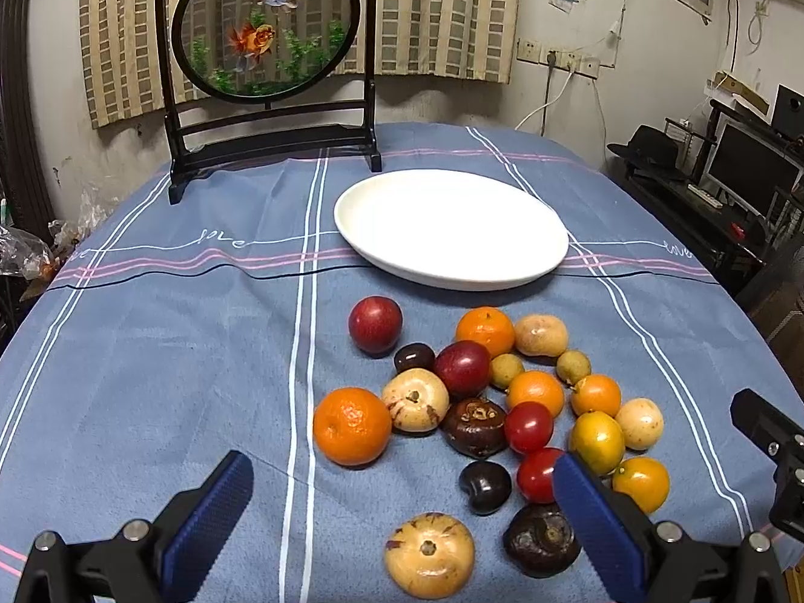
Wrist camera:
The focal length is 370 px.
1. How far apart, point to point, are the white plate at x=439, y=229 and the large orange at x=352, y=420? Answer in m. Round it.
0.28
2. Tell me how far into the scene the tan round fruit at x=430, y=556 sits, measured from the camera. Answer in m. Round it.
0.16
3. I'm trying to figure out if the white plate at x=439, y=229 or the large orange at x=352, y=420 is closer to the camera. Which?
large orange
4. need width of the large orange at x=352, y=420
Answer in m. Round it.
0.05
